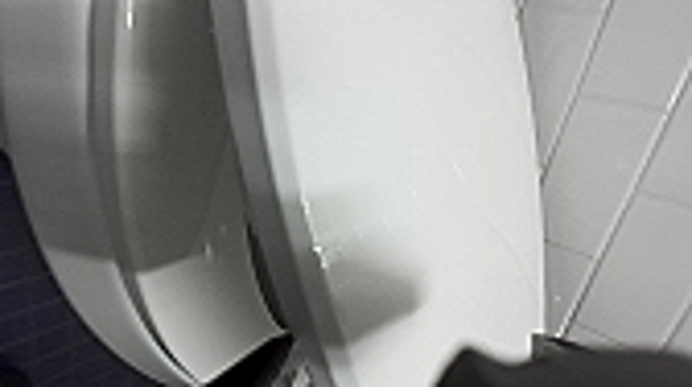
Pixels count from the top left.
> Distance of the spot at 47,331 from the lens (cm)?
around 55.2 centimetres
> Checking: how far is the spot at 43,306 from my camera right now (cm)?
around 53.9 centimetres
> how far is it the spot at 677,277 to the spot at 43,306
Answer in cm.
around 81.3 centimetres
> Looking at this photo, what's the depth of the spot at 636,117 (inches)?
around 15.2 inches
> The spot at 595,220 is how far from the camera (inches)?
around 16.5 inches
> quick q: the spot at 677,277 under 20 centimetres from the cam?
no
